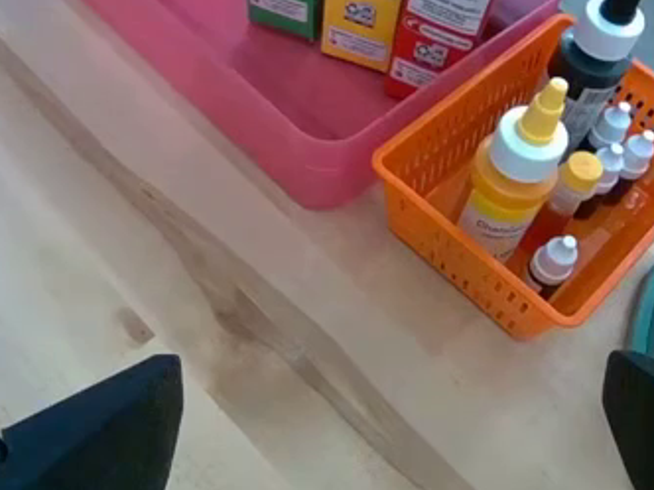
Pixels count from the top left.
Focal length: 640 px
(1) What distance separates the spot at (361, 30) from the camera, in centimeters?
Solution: I'd estimate 36.5 cm.
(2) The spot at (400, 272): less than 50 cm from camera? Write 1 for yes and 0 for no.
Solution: 1
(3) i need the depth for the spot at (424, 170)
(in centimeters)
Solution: Maybe 32.1 cm.
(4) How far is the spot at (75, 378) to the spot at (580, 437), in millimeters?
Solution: Looks like 228 mm.
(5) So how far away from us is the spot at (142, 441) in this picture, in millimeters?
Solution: About 90 mm.
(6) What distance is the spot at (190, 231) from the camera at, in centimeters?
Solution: Around 32.5 cm.
